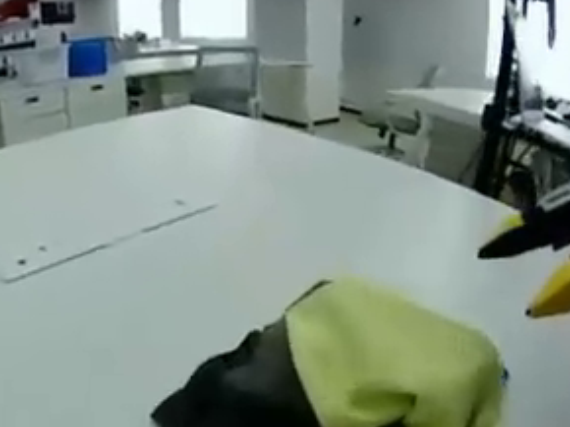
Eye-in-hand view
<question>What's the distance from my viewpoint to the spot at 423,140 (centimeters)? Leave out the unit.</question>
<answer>248</answer>
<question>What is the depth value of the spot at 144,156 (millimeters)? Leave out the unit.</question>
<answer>757</answer>
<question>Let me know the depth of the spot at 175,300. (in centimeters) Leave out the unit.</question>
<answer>37</answer>
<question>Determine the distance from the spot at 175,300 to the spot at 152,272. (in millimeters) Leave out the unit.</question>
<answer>56</answer>
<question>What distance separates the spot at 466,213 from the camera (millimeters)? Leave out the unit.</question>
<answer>649</answer>
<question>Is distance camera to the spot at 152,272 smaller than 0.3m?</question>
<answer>no</answer>
